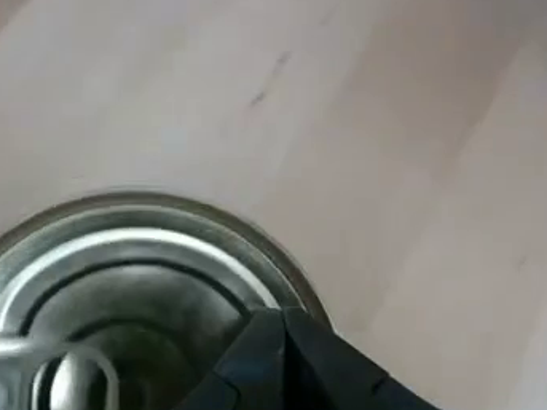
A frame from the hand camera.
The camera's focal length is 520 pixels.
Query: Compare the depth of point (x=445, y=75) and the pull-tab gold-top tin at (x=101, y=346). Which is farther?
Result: Point (x=445, y=75) is deeper.
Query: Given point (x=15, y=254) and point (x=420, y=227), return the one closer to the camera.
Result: Point (x=15, y=254) is closer.
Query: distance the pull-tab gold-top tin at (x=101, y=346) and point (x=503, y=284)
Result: roughly 12.7 cm
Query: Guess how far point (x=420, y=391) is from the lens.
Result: Point (x=420, y=391) sits about 15.9 cm away.
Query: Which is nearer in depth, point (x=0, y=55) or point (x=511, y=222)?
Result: The nearer one is point (x=0, y=55).
